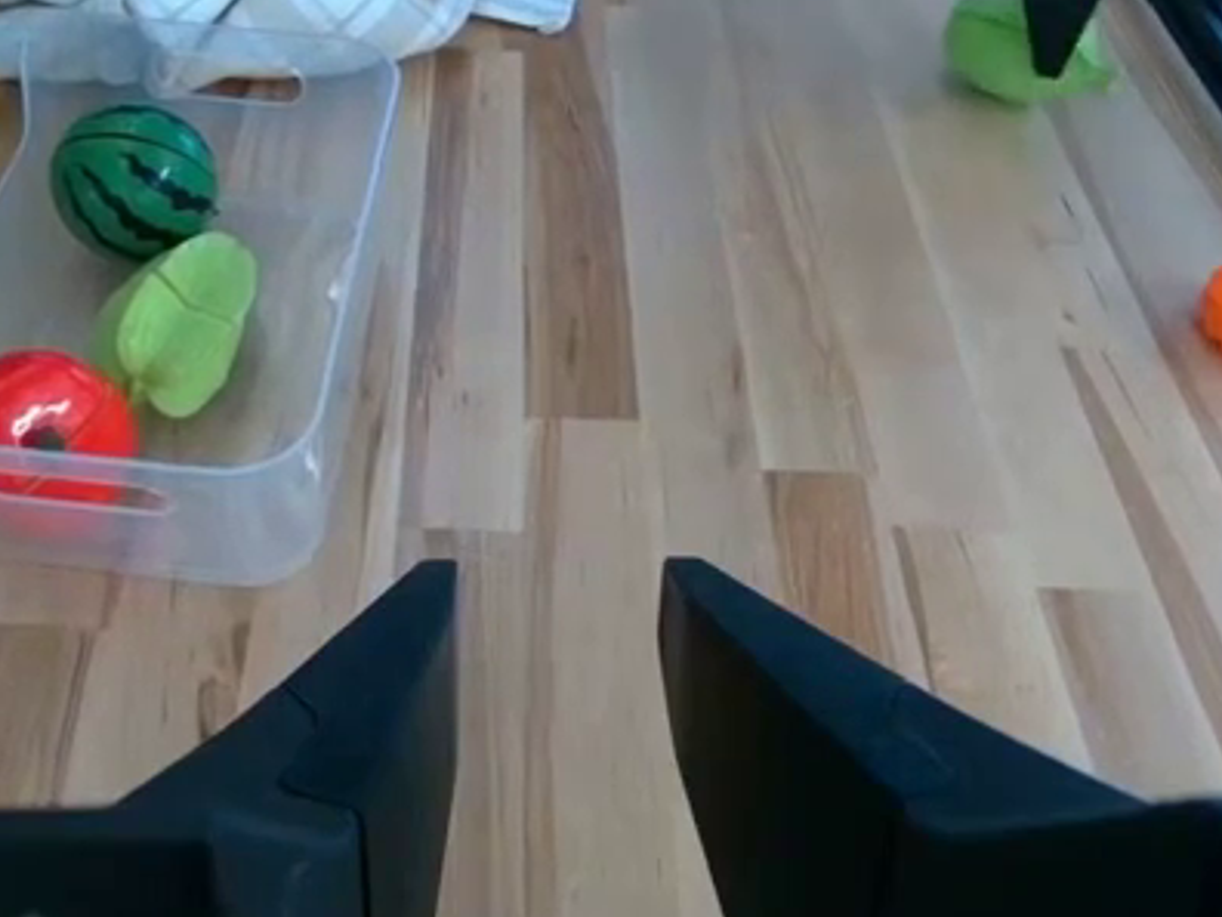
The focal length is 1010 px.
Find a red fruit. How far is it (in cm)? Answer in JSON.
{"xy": [32, 399], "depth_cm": 30.0}
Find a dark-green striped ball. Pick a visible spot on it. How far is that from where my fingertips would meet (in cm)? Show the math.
Where the fingertips would meet: at (574, 604), depth ≈ 10.9 cm
Dark-green striped ball: at (134, 177), depth ≈ 36.1 cm
Forward = object depth − fingertip depth = 36.1 − 10.9 = 25.2 cm
Right of the fingertips ≈ -13.4 cm
Down from the fingertips ≈ -11.1 cm
Total distance = √(forward² + right² + down²) = √(25.2² + (-13.4)² + (-11.1)²) = 30.6 cm
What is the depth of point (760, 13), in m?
0.54
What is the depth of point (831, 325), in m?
0.41
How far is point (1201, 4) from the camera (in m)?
0.54
